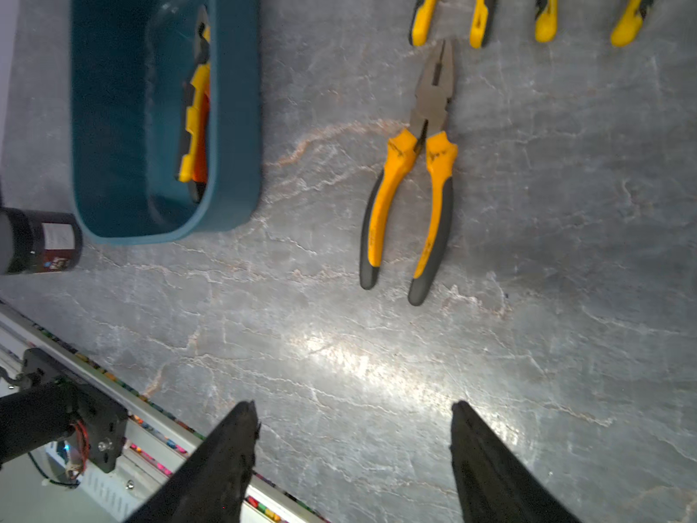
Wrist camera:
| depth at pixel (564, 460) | 0.18 meters |
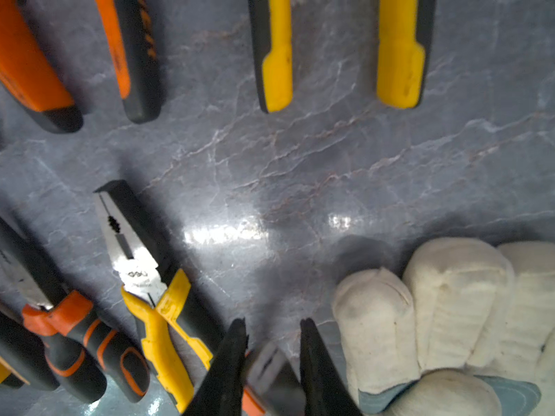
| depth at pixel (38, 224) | 0.12 meters |
